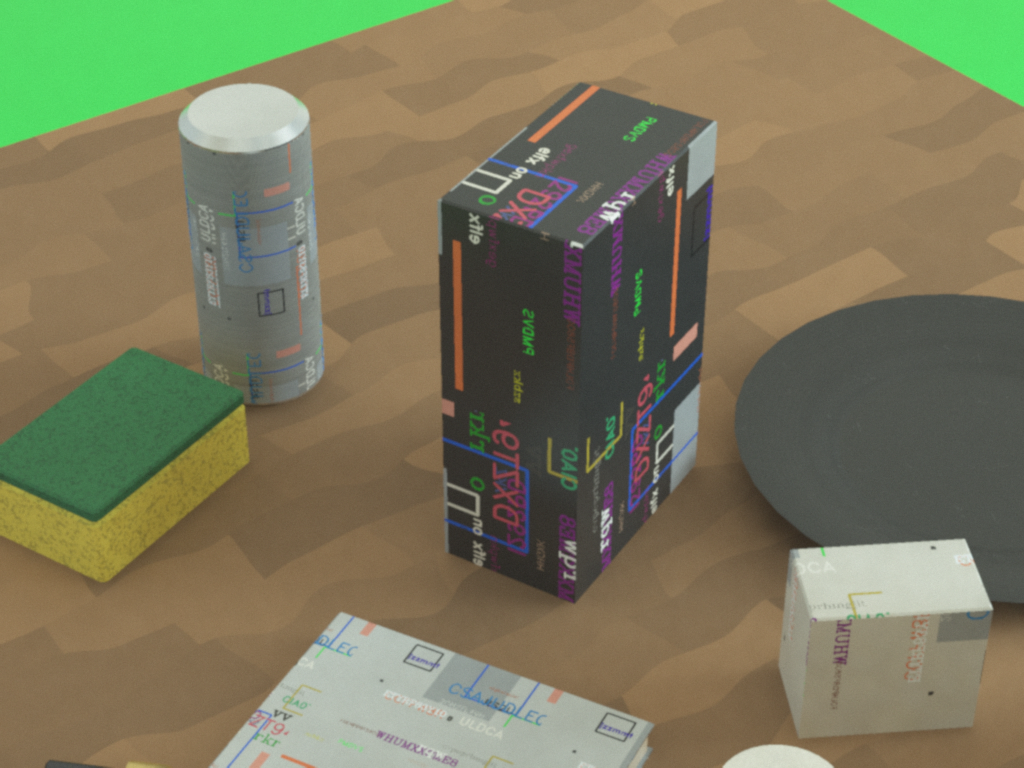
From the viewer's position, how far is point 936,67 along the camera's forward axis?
3.966 feet

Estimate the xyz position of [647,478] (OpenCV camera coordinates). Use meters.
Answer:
(0.054, 0.038, 0.883)

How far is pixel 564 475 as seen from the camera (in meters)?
0.823

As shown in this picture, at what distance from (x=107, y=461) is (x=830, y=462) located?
296 millimetres

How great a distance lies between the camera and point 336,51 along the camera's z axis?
1223 mm

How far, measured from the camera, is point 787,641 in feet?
2.658

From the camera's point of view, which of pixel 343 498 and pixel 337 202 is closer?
pixel 343 498

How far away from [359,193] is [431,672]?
35.9 centimetres

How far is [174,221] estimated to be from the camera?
1081 millimetres

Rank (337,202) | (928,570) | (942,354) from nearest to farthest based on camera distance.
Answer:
(928,570) < (942,354) < (337,202)

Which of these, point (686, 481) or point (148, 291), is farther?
point (148, 291)

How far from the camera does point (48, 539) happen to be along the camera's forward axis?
0.870 m

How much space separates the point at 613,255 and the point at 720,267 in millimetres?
272

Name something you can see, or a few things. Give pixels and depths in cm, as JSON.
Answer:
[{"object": "can", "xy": [254, 240], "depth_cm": 90.5}, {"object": "sponge", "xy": [119, 462], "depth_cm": 86.9}]

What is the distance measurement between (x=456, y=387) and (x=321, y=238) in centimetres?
26.0

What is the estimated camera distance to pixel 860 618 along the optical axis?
76.7cm

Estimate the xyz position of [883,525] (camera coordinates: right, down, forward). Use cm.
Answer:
(14.9, 5.7, 88.4)

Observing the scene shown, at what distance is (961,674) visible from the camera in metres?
0.788
